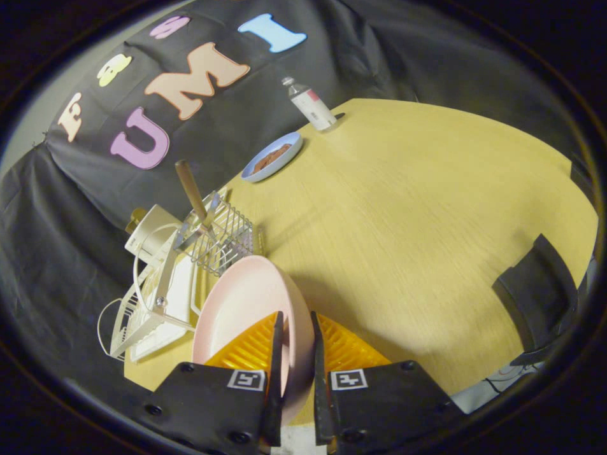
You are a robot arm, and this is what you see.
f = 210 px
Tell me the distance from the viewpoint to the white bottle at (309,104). 39.0 cm
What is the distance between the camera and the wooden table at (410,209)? 18.2 cm
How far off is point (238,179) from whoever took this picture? 61.5 cm
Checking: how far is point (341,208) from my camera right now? 24.3 cm
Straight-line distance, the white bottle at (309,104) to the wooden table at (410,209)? 37.2 cm
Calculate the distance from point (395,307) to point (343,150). 31.0 cm
